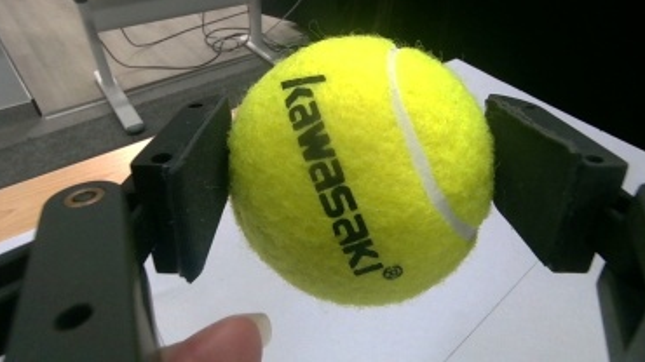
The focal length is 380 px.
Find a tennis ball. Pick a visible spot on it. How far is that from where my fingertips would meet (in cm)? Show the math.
Where the fingertips would meet: at (349, 137), depth ≈ 10.8 cm
Tennis ball: at (359, 140), depth ≈ 8.2 cm
Ahead = object depth - fingertip depth = 8.2 - 10.8 = -2.6 cm
Right of the fingertips ≈ 0.1 cm
Down from the fingertips ≈ 0.2 cm
Distance = √(ahead² + right² + down²) = √((-2.6)² + 0.1² + 0.2²) = 2.6 cm
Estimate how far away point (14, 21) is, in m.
2.182
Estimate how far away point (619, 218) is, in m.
0.074
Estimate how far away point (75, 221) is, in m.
0.066
